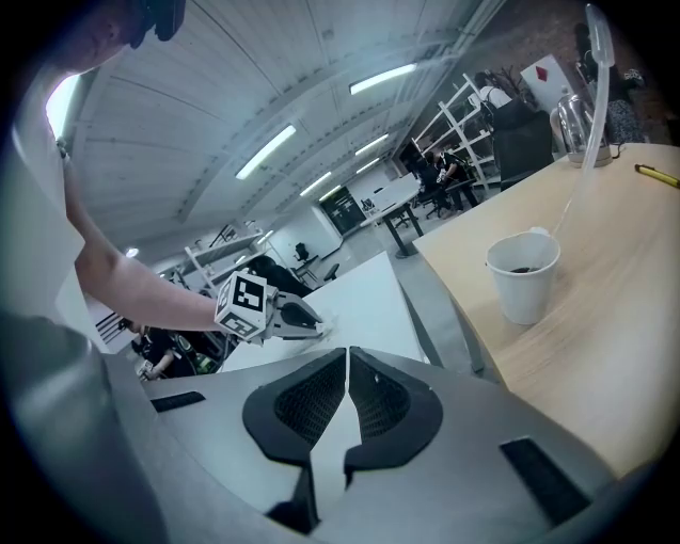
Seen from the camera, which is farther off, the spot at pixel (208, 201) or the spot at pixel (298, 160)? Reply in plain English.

The spot at pixel (298, 160) sits farther back.

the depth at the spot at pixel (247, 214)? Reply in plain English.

I'd say 3.82 m.

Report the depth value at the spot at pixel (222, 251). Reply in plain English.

2.44 m, roughly.

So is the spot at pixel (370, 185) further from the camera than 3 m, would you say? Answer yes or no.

yes

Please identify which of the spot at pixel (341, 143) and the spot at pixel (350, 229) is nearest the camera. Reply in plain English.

It looks like the spot at pixel (341, 143) is nearer.

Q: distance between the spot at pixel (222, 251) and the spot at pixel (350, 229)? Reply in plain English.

Looks like 3.59 m.

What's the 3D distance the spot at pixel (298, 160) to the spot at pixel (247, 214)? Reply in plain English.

~1.92 m

